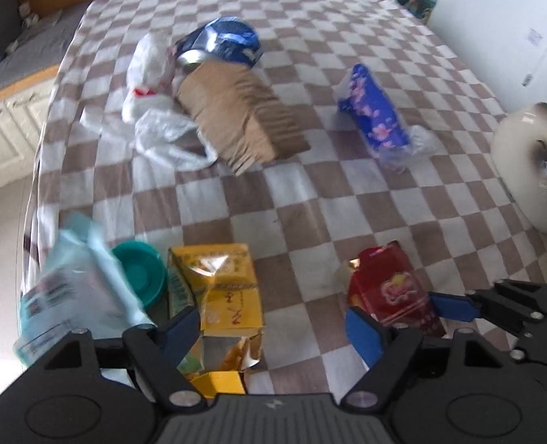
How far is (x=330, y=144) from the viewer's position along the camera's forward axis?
0.906ft

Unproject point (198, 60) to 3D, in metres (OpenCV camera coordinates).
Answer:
(-0.072, -0.158, 0.255)

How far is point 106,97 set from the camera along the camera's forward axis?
0.278m

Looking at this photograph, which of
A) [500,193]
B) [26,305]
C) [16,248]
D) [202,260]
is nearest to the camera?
[26,305]

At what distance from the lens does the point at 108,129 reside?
20.1 cm

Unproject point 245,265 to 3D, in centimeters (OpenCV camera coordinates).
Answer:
(-1.7, 2.7, 18.4)

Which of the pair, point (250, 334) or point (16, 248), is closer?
point (250, 334)

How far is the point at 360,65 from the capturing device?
0.851 ft

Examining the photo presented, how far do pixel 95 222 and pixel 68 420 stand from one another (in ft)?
0.652

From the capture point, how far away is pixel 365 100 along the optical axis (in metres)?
0.247

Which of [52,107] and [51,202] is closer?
[51,202]

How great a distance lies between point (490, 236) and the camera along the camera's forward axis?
10.07 inches

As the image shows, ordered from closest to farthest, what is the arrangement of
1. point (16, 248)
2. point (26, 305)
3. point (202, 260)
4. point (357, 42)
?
point (26, 305) < point (202, 260) < point (357, 42) < point (16, 248)

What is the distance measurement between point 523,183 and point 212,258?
364 millimetres

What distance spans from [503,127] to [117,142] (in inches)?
17.89

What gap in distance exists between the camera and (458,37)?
86.1 centimetres

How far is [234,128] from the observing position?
20.8 cm

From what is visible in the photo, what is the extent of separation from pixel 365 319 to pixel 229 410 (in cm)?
7.8

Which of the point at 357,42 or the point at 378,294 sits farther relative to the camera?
the point at 357,42

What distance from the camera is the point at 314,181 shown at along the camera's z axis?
252 mm

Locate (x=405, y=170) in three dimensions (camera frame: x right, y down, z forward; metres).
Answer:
(0.131, -0.053, 0.276)

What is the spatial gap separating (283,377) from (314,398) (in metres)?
0.132

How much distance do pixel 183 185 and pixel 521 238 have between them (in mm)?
371
